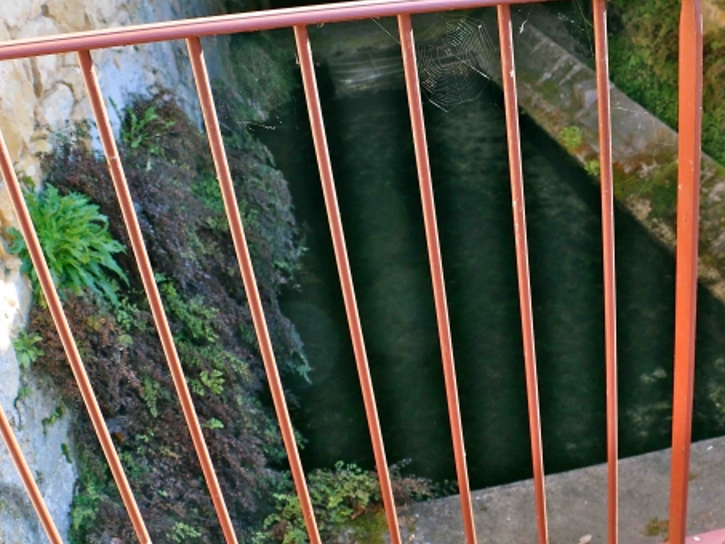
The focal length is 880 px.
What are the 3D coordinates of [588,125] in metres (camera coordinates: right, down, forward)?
(1.62, -1.05, 6.15)

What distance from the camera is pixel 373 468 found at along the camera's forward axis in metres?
3.81

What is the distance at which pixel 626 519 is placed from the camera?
3067mm

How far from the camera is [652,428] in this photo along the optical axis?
3933 mm

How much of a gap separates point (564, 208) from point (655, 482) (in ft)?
9.09

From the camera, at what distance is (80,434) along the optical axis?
9.50ft

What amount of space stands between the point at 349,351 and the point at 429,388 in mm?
530

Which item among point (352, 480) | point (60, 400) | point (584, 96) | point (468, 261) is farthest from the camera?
point (584, 96)

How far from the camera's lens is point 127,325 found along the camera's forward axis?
10.2ft

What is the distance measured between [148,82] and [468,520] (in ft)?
12.1

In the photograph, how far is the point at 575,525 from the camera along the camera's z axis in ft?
9.99

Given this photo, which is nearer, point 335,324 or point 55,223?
point 55,223

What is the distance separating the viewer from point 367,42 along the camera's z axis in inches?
330

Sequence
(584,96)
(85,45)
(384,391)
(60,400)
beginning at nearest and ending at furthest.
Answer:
(85,45) < (60,400) < (384,391) < (584,96)

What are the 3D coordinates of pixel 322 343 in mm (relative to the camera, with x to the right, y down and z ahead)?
(-210, 379, 4735)

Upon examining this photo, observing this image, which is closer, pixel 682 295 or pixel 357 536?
pixel 682 295

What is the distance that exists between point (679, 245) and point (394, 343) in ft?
10.5

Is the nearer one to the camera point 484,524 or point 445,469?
point 484,524

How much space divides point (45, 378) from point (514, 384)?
90.9 inches

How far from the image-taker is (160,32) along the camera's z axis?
1264mm

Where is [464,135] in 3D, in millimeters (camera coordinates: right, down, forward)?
(800, -1069, 6761)

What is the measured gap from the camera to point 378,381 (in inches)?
176

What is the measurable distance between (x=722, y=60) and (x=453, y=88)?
7.84 ft
